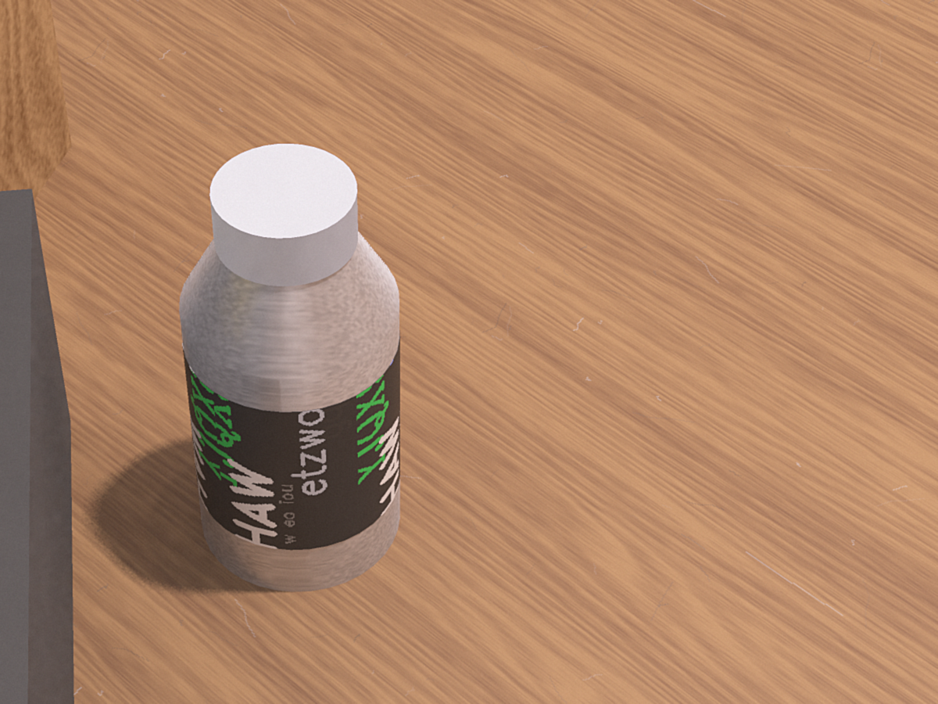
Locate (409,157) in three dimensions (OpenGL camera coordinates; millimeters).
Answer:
(-17, 56, -581)

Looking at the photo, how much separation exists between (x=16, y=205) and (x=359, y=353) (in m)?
0.087

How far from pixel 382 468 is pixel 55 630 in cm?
8.2

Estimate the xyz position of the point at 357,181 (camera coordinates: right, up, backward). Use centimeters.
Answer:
(-3.2, 4.8, -57.3)

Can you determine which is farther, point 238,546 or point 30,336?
point 238,546

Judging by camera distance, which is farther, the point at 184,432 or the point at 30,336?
the point at 184,432

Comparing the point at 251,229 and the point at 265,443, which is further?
the point at 265,443

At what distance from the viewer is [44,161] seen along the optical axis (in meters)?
0.565

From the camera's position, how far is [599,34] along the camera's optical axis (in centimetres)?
62.6

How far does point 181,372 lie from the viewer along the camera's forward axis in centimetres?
51.6

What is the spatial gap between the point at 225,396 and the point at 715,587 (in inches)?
4.94

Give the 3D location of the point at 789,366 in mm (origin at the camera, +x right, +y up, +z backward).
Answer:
(83, -4, -523)

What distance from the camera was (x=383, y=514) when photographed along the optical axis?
0.464m

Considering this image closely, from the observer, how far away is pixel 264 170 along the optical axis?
0.417m

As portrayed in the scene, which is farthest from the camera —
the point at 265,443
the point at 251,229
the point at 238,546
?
the point at 238,546

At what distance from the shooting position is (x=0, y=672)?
355 millimetres

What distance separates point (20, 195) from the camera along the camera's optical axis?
0.448m

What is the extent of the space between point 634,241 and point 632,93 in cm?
6.7

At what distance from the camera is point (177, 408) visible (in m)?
0.507

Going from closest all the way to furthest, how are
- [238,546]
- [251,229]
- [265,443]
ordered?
[251,229], [265,443], [238,546]

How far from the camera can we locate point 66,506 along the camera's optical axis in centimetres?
46.8

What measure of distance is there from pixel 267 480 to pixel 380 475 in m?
0.028

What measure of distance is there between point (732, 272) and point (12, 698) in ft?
0.857
